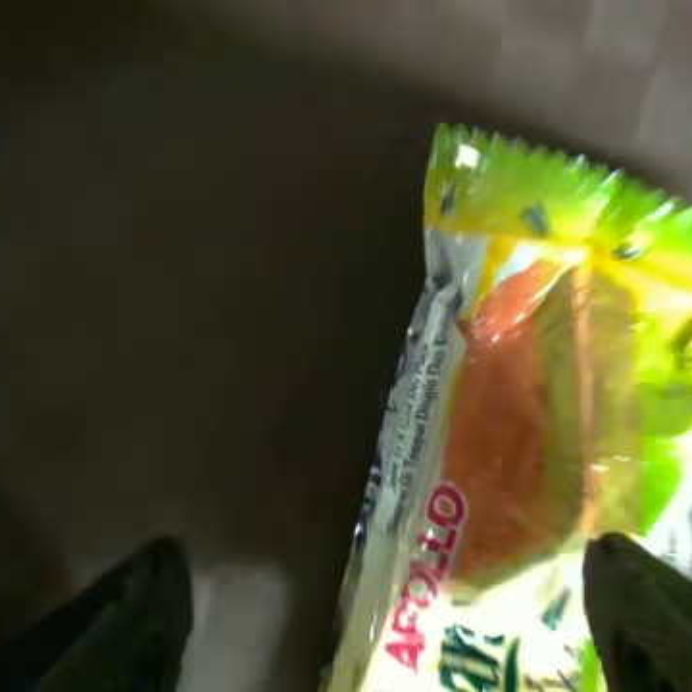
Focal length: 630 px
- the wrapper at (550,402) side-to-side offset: Right: 2.4 cm.
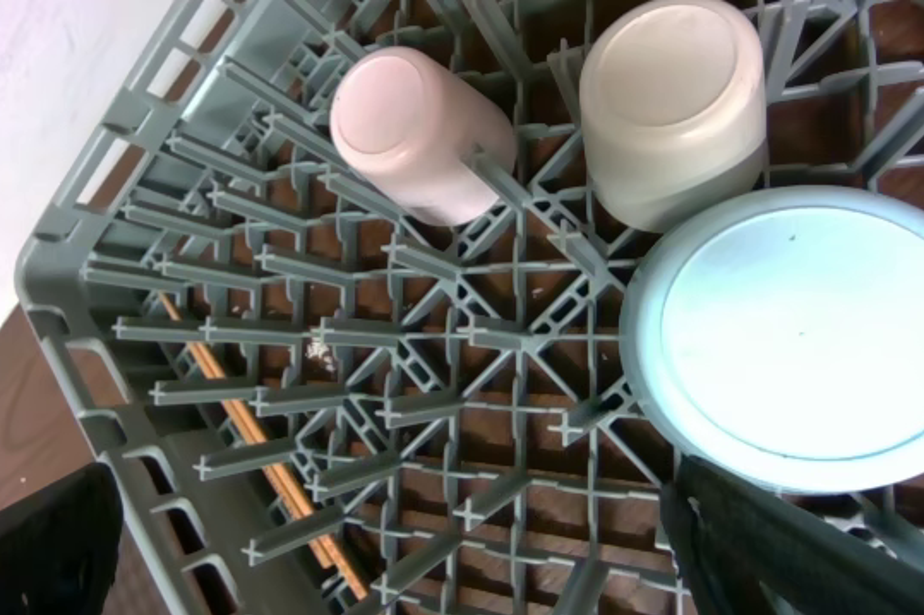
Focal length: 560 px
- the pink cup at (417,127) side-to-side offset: Right: 1.3 cm.
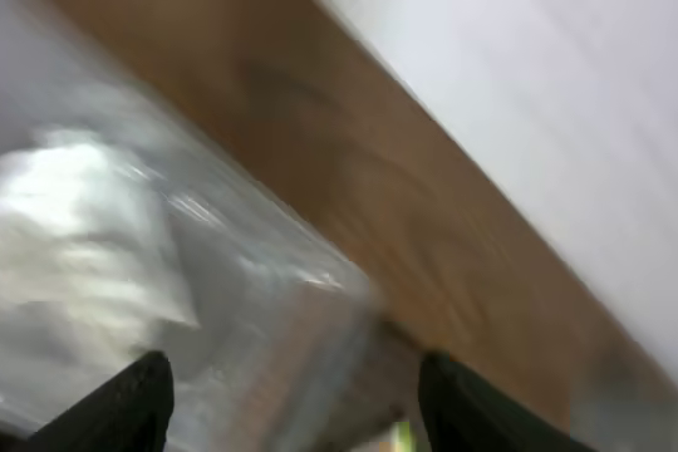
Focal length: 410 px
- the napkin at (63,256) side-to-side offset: Left: 14.1 cm.
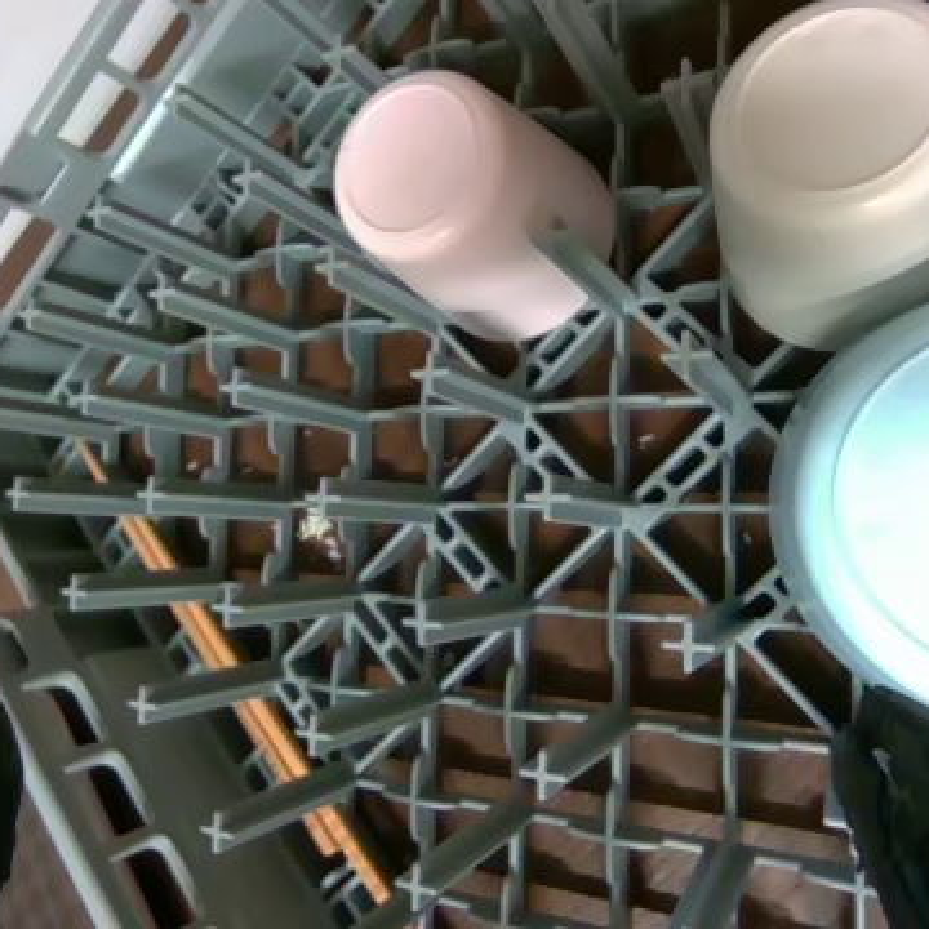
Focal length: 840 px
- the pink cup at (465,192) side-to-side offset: Right: 1.3 cm.
